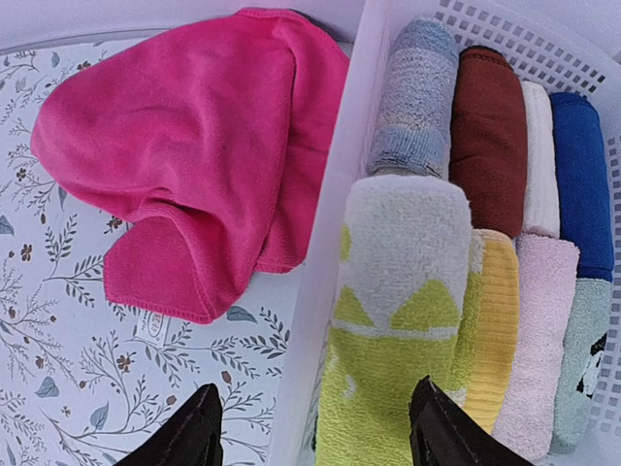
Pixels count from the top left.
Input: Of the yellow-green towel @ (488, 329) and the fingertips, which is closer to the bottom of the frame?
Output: the fingertips
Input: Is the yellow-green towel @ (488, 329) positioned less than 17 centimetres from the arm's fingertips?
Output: yep
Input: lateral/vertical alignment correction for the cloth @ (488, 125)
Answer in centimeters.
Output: right: 11.6, then up: 6.9
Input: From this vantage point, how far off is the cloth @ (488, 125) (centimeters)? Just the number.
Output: 19.0
